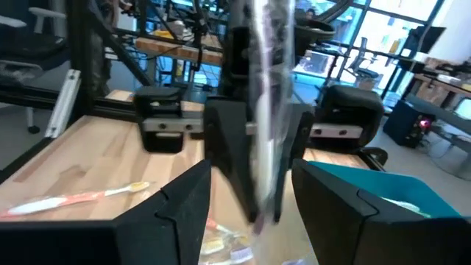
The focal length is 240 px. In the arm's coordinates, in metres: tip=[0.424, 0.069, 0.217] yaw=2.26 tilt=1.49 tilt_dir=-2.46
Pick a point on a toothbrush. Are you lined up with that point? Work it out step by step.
Toothbrush: pixel (43, 205)
Going straight down, the gripper lands at: (246, 217)
Offset right in the picture: about -0.246 m
Offset up in the picture: about 0.162 m
Picture right, in the arm's axes = (cos(yaw), sin(yaw)) = (cos(2.26), sin(2.26)) = (-0.636, 0.772)
Picture up, in the arm's axes = (-sin(yaw), cos(yaw)) = (-0.772, -0.636)
Move = offset right * picture right + offset up * picture up = -0.246 * (-0.636, 0.772) + 0.162 * (-0.772, -0.636) = (0.031, -0.293) m
New position = tip + move = (0.424, 0.069) + (0.031, -0.293) = (0.455, -0.224) m
Length of the move = sqrt(0.031^2 + (-0.293)^2) = 0.295 m
Lined up (within 0.02 m)? 0.295 >= 0.02, so no
